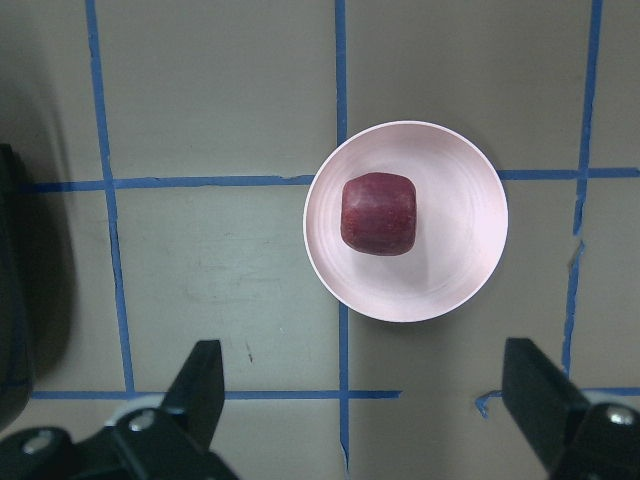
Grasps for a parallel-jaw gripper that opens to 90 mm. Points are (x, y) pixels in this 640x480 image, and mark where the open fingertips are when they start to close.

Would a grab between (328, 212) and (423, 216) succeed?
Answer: Yes

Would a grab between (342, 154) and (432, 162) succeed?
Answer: No

